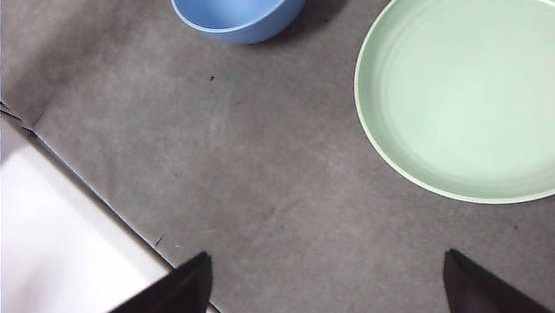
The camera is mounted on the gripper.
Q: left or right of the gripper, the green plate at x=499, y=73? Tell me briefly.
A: Confirmed: right.
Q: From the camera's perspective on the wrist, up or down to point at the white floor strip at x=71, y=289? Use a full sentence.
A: Head down to aim at the white floor strip at x=71, y=289.
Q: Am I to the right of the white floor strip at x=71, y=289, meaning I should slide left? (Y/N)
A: Y
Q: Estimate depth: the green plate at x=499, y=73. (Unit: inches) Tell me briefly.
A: I'd estimate 13.7 in.
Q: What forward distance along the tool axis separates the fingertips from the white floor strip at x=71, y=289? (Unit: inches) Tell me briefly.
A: 9.1 in.
